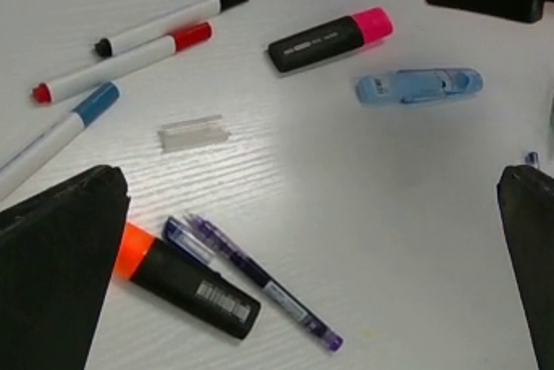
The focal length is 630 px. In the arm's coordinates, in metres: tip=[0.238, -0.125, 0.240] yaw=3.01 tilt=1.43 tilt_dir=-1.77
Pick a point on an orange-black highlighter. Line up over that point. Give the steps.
Orange-black highlighter: at (157, 267)
Spot straight below the gripper: (142, 340)
Error right in the picture ≈ 0.000 m
Error up in the picture ≈ 0.035 m
Picture right, in the arm's axes = (cos(yaw), sin(yaw)) = (cos(3.01), sin(3.01)) = (-0.991, 0.131)
Picture up, in the arm's axes = (-sin(yaw), cos(yaw)) = (-0.131, -0.991)
Move = error right · picture right + error up · picture up = 0.000 · (-0.991, 0.131) + 0.035 · (-0.131, -0.991) = (-0.005, -0.035) m
Goal = tip + move = (0.238, -0.125) + (-0.005, -0.035) = (0.233, -0.160) m
Distance to move = √((-0.005)² + (-0.035)²) = 0.035 m
Already lined up (within 0.02 m)? 0.035 ≥ 0.02, so no
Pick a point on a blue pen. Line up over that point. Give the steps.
Blue pen: at (28, 162)
Spot straight below the gripper: (142, 340)
Error right in the picture ≈ -0.076 m
Error up in the picture ≈ 0.085 m
Picture right, in the arm's axes = (cos(yaw), sin(yaw)) = (cos(3.01), sin(3.01)) = (-0.991, 0.131)
Picture up, in the arm's axes = (-sin(yaw), cos(yaw)) = (-0.131, -0.991)
Move = error right · picture right + error up · picture up = -0.076 · (-0.991, 0.131) + 0.085 · (-0.131, -0.991) = (0.064, -0.094) m
Goal = tip + move = (0.238, -0.125) + (0.064, -0.094) = (0.302, -0.219) m
Distance to move = √(0.064² + (-0.094)²) = 0.114 m
Already lined up (within 0.02 m)? 0.114 ≥ 0.02, so no
